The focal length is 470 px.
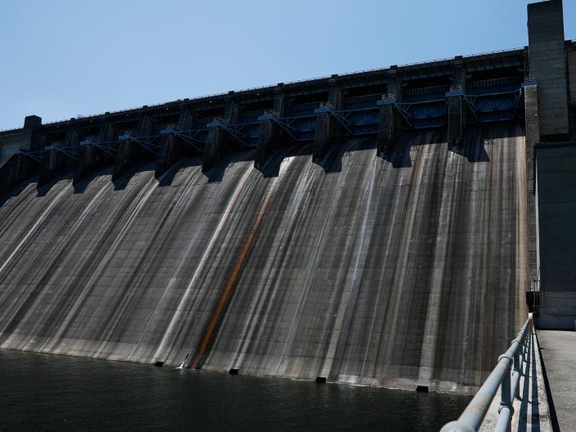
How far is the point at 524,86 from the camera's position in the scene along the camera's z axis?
2659 centimetres

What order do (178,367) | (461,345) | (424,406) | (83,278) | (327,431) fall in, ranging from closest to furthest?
(327,431) < (424,406) < (461,345) < (178,367) < (83,278)

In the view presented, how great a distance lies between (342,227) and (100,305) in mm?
15653

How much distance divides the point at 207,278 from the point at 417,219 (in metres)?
12.6

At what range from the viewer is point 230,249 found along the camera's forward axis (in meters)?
29.2

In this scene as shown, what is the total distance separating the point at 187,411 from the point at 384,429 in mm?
6350

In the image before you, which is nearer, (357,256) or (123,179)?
(357,256)

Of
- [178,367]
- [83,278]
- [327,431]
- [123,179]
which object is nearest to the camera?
[327,431]

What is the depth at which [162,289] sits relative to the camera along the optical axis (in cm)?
2892

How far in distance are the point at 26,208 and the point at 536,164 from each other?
41.9m

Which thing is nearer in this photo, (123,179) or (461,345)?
(461,345)

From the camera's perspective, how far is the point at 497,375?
313 centimetres

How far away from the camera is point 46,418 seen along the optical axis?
14.5 meters

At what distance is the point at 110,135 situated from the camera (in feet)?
156

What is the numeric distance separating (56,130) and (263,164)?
28.1m

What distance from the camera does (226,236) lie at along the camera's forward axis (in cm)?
3025

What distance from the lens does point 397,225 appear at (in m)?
25.5

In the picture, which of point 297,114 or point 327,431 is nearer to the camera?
point 327,431

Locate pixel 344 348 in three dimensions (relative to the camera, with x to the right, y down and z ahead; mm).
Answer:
(2620, 6089, 21040)

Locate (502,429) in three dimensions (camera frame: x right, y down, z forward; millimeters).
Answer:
(1376, 1373, 2773)

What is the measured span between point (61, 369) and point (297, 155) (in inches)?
784

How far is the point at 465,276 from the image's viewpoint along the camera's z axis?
21679mm

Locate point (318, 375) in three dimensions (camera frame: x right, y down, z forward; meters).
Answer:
(1.41, 7.10, 20.35)
